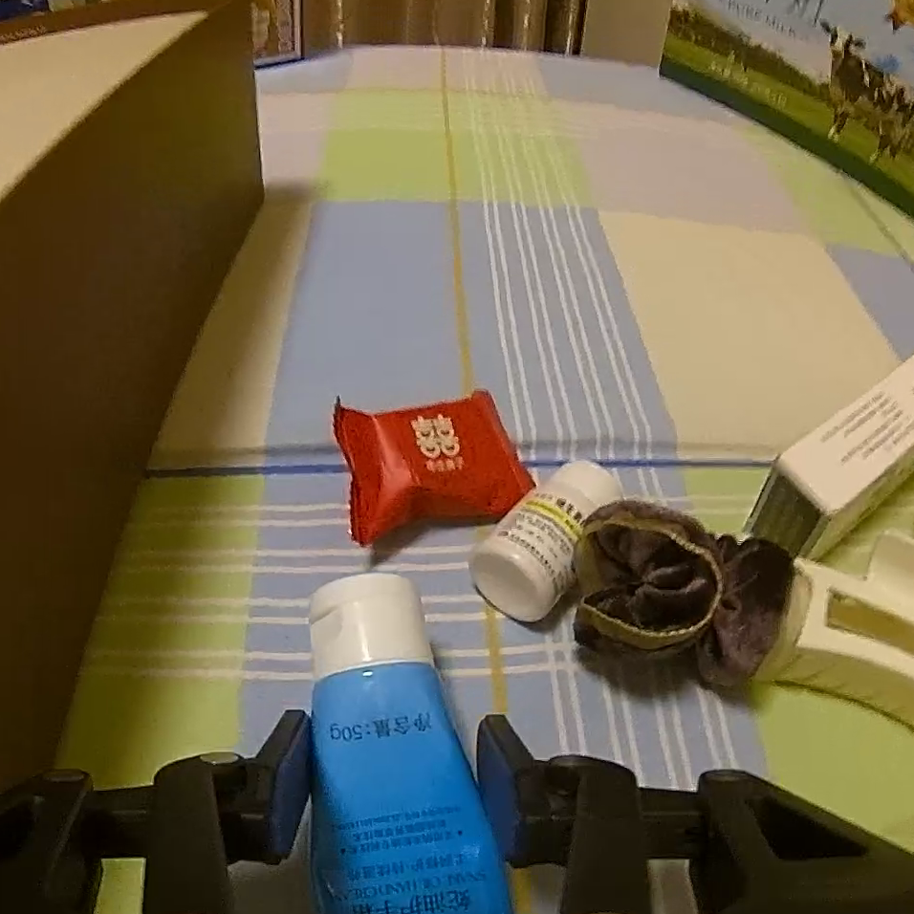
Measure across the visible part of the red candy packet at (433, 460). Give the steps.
Physical span ≈ 3.7 cm
Edges: (424, 405), (444, 522)
Apparent span = √((444 - 424)² + (522 - 405)²) = 119 px
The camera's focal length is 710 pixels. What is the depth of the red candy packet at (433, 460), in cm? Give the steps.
Distance = focal length × physical span / apparent span = 710 × 3.7 / 119 = 22.1 cm
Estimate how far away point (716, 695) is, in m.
0.189
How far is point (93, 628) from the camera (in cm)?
19.7
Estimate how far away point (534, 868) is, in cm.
15.5
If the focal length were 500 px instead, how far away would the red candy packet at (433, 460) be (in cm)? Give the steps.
Distance = focal length × physical span / apparent span = 500 × 3.7 / 119 = 15.5 cm
